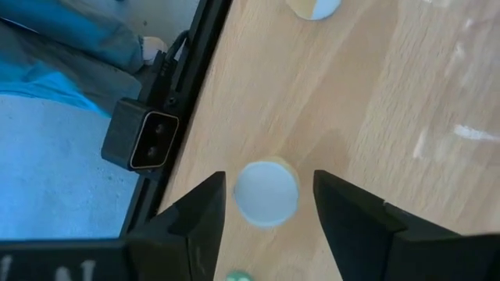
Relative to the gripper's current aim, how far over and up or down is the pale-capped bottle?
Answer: Left 0.3 centimeters, down 0.1 centimeters.
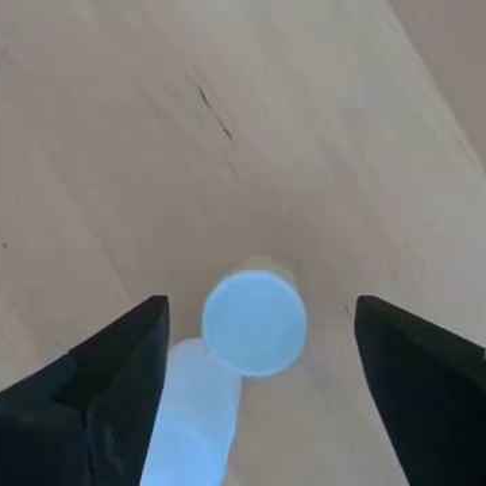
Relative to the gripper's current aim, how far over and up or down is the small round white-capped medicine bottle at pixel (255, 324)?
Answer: Left 0.3 centimeters, down 0.2 centimeters.
